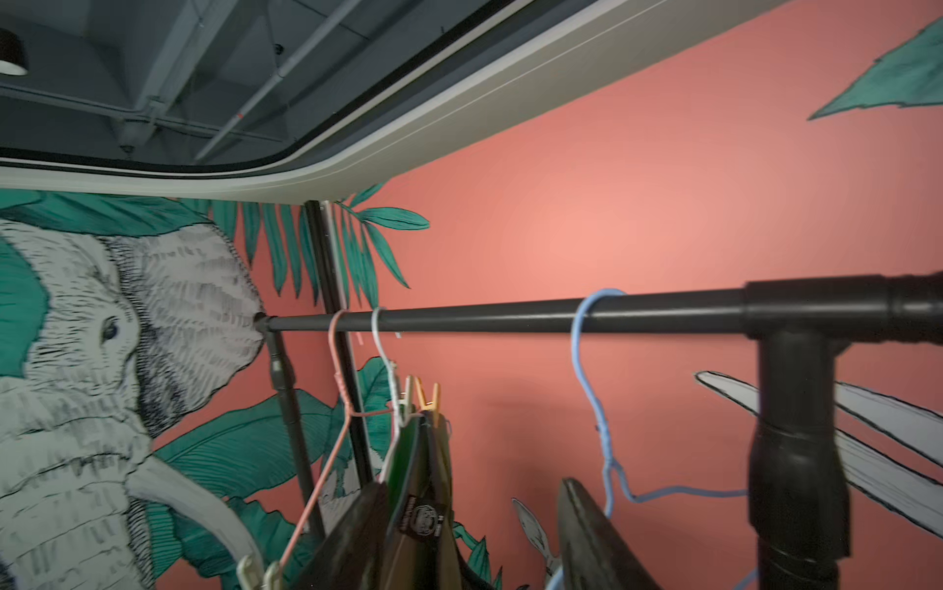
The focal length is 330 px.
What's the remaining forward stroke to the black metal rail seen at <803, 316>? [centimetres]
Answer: around 4.9cm
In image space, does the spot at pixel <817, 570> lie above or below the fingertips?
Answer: below
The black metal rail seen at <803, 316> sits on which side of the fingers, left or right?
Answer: right
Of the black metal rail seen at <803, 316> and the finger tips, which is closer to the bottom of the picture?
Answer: the finger tips
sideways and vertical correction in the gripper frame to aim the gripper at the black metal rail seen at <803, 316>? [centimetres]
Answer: 12.7cm right, 2.8cm up
